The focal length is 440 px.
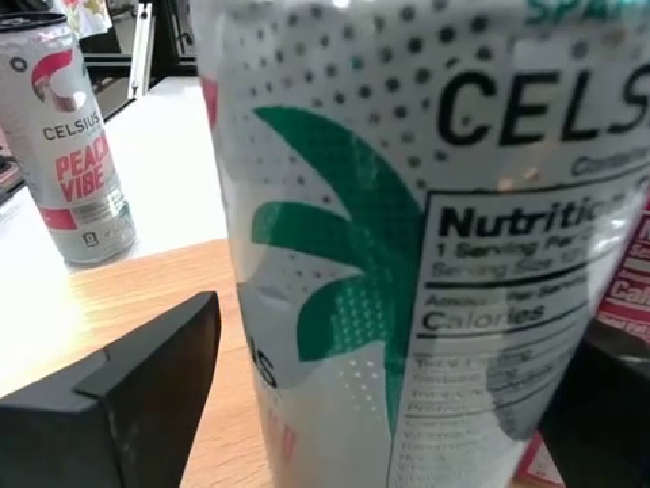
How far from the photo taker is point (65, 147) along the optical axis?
0.261 metres

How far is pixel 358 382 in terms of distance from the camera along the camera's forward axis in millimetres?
63

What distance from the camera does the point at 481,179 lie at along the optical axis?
43mm

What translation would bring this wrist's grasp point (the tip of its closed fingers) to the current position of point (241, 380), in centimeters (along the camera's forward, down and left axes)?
(7.0, 3.7, 4.2)

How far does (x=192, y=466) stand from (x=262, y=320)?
0.370 ft

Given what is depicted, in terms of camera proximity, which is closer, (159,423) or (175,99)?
(159,423)

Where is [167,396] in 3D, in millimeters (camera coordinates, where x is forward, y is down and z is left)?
(74, 26, 27)

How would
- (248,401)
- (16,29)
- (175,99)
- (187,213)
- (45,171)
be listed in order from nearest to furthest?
(248,401)
(16,29)
(45,171)
(187,213)
(175,99)

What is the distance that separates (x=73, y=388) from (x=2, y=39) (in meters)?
0.245

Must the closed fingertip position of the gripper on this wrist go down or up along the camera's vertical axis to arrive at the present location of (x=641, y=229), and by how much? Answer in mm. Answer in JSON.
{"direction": "up", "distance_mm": 21}

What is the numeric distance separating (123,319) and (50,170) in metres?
0.123

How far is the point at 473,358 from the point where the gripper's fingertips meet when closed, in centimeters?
5.3

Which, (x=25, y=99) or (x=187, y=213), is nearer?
(x=25, y=99)

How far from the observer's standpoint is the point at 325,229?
0.166 feet

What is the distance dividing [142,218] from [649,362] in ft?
1.162

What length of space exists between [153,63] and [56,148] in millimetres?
491

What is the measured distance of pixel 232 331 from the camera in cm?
20.1

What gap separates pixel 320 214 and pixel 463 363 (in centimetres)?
2.8

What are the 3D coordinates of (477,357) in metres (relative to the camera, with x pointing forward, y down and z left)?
(0.058, 0.015, -0.020)

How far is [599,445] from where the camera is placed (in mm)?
77

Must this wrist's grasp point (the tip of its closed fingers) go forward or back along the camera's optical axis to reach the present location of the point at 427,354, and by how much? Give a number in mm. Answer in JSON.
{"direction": "back", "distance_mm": 52}

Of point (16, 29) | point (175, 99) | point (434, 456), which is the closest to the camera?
point (434, 456)

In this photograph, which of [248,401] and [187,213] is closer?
[248,401]

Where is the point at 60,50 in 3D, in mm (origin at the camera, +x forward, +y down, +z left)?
(241, -107, 147)

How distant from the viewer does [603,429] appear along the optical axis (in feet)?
0.251

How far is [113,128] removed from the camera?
20.73 inches

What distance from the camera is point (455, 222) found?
0.046 m
